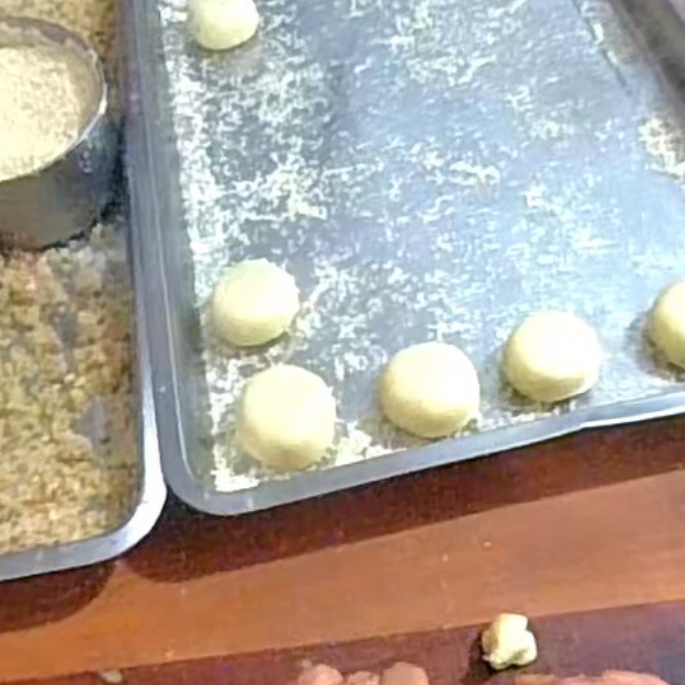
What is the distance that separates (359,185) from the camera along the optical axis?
61.4 cm

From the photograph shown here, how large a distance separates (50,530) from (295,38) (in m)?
0.421

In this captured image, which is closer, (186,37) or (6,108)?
(6,108)

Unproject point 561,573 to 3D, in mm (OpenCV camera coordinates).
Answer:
(115, 121, 483)

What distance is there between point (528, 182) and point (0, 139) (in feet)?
1.151

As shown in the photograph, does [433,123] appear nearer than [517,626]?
No

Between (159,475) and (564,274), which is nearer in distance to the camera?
(159,475)

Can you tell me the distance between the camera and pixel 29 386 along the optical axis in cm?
54.7

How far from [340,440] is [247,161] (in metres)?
0.232

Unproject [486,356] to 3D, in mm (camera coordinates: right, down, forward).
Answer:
(84, 8, 535)

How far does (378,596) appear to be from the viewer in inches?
18.60

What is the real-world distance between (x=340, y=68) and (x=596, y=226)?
0.233 m

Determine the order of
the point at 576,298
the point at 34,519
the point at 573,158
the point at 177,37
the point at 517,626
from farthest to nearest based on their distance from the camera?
the point at 177,37
the point at 573,158
the point at 576,298
the point at 34,519
the point at 517,626

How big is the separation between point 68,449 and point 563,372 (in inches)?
11.04

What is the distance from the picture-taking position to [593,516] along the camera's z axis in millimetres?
489

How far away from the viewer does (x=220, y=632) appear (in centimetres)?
46.7

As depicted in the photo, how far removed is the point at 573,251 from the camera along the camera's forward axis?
22.58 inches

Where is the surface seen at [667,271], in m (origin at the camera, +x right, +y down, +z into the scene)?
(0.200, -0.044, 0.561)

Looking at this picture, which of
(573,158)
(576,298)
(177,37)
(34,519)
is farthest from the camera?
(177,37)

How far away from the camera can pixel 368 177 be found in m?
0.617

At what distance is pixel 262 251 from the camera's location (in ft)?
1.929

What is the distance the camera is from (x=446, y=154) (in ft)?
2.056

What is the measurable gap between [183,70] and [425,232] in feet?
0.799
